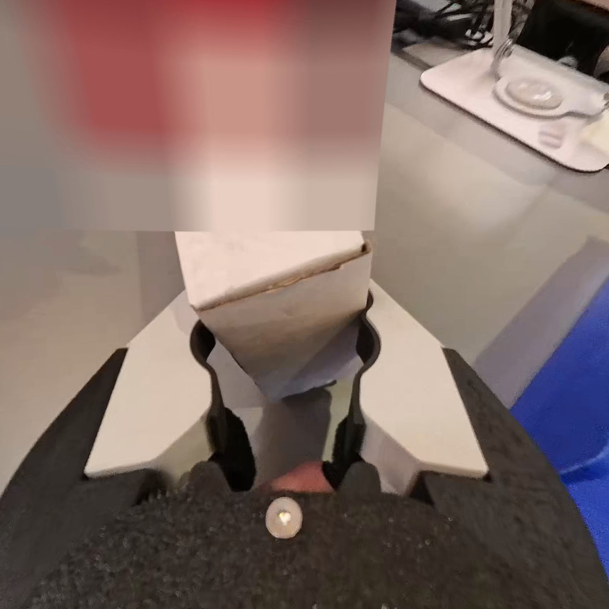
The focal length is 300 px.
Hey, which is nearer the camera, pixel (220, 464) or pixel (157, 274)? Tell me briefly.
Pixel (220, 464), by the look of it.

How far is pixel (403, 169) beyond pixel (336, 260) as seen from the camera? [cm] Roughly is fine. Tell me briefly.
Roughly 22 centimetres farther from the camera.

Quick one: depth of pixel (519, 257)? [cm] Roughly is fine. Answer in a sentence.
It's about 25 centimetres away.

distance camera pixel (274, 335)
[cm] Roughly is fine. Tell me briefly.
Depth: 11 centimetres.

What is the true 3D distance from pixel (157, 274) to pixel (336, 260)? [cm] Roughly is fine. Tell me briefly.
18 centimetres

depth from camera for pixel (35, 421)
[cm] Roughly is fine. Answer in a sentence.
I'd estimate 16 centimetres.

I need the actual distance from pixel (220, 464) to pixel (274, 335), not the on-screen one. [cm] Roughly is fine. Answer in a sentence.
The distance is about 10 centimetres.

